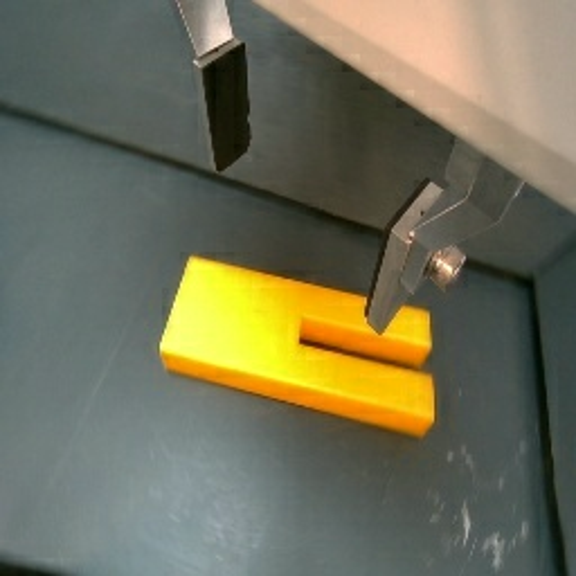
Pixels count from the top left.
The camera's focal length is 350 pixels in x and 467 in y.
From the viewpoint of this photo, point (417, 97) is 7.2 cm away.
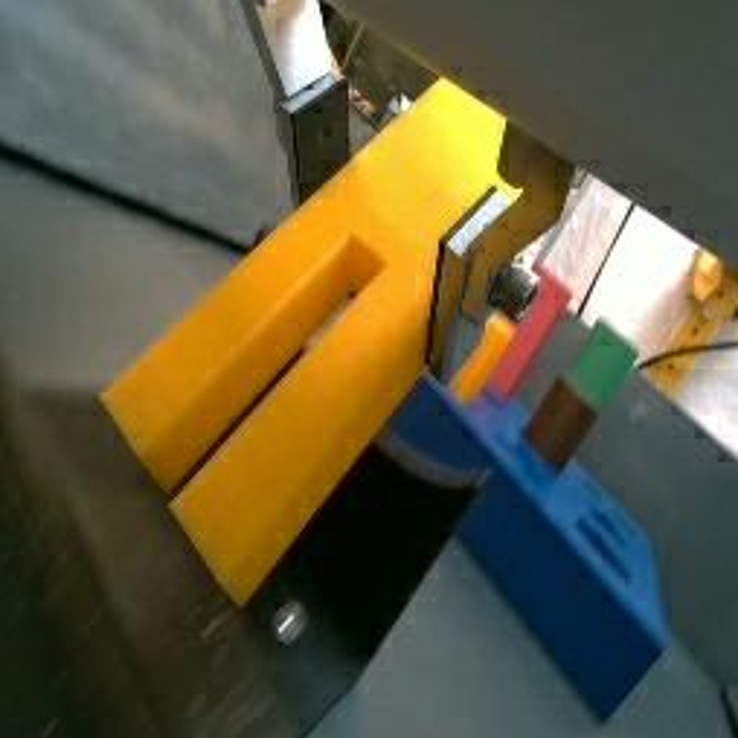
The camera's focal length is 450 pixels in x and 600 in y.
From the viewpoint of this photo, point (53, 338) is 18.4 cm away.
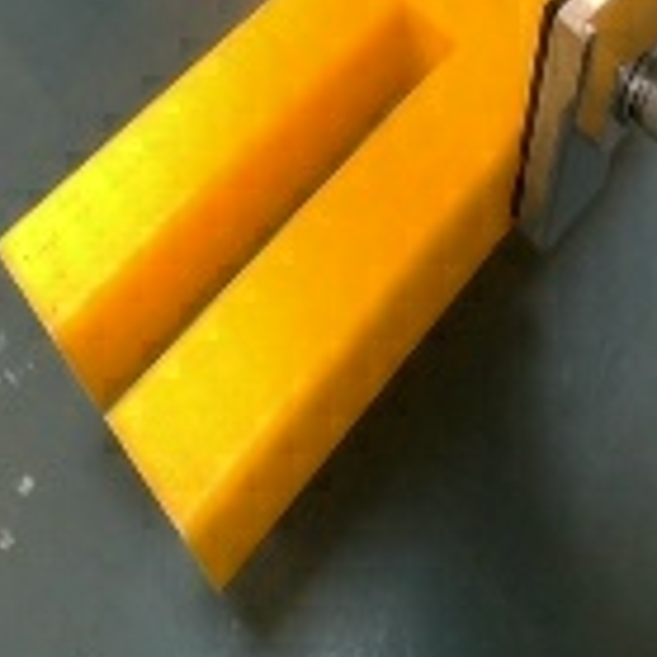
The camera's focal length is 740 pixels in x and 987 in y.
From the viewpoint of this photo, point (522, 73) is 11.9 cm away.
